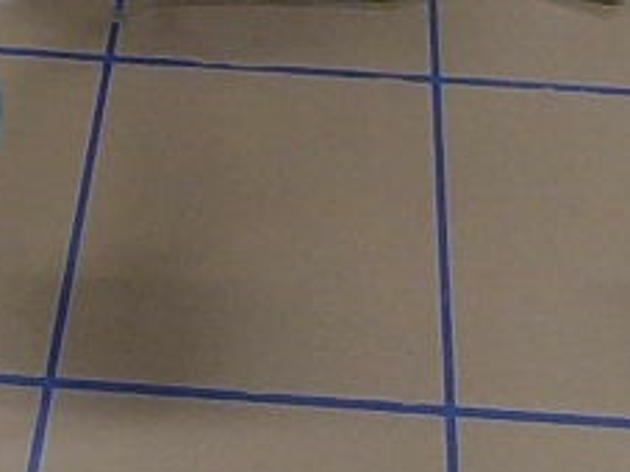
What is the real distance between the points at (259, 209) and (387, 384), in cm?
23.4
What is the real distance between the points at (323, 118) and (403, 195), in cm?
13.4
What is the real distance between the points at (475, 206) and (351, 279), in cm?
16.9
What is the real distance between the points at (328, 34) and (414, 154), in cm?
19.6
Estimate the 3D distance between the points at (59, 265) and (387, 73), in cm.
45.1
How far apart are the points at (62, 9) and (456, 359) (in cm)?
64.2
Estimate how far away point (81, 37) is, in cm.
127.1
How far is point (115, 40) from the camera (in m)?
1.276
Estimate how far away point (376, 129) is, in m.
1.196
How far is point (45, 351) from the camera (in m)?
1.042
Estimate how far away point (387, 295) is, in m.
1.079
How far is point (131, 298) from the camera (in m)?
1.075
